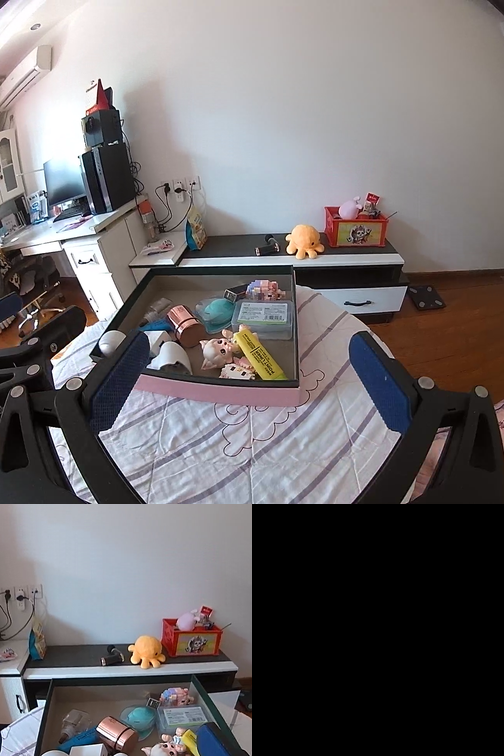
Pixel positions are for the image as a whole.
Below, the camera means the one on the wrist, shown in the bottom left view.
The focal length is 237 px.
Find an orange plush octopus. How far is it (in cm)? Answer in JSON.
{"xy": [146, 651], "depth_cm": 120.4}
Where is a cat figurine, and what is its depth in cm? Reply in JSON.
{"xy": [160, 755], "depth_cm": 29.2}
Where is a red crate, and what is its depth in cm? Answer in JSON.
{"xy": [191, 638], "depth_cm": 127.2}
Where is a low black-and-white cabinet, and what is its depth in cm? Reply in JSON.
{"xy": [133, 668], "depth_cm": 119.6}
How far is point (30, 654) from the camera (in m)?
1.341
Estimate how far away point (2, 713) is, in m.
1.234
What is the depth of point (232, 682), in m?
1.226
